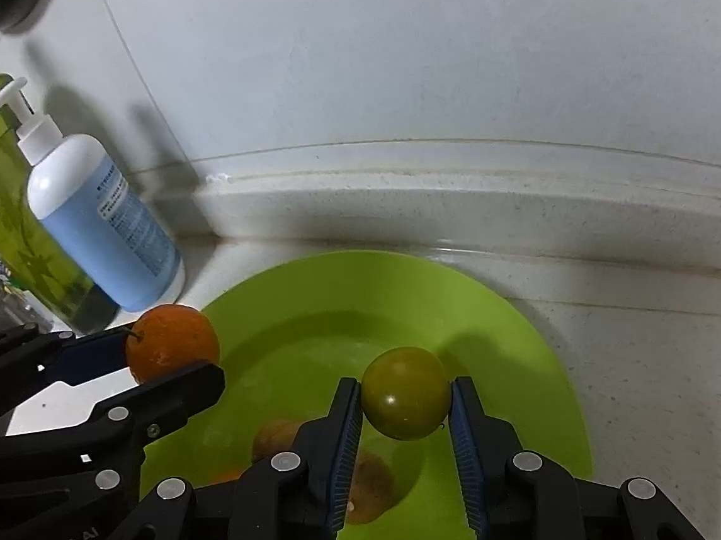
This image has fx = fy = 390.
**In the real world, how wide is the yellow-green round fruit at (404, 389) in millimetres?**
27

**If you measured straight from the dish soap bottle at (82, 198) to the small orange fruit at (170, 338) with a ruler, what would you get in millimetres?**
113

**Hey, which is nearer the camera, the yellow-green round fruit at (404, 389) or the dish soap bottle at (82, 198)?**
yellow-green round fruit

